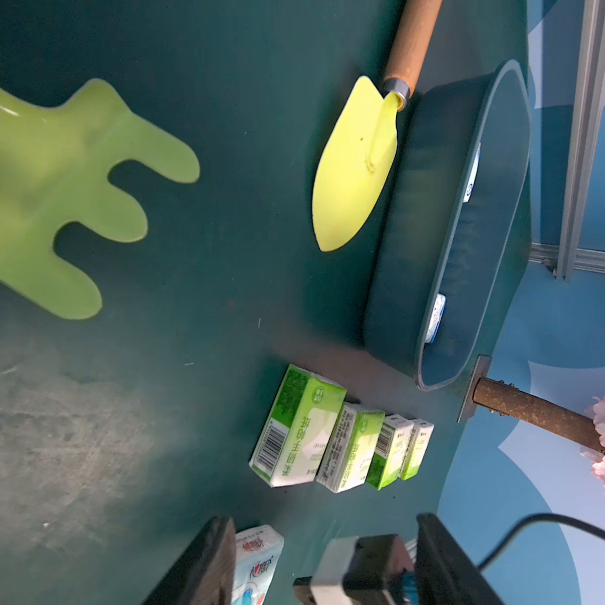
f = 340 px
With depth held fixed, what translation aligns the gripper with the box at (x=425, y=210) (cm)? Round it. Reply in plain English.
Answer: To point right at the box at (x=425, y=210), I need to shift 7 cm to the right and 4 cm up.
Left or right of the gripper: the yellow-green trowel at (x=355, y=162)? Reply in plain English.
Answer: The side of the gripper that the yellow-green trowel at (x=355, y=162) is on is the right.
Is the green plastic rake at (x=42, y=192) inside 30 cm of the manipulator's finger tips? (yes/no)
Answer: Yes.
wrist camera: gripper needs up or down to point at the yellow-green trowel at (x=355, y=162)? Reply in plain English.
Answer: For the fingers to point right at the yellow-green trowel at (x=355, y=162), the wrist-cam view says move up.
Along the gripper's pointing direction, would the yellow-green trowel at (x=355, y=162) lie beyond a 30 cm advance? (yes/no)
Answer: No.
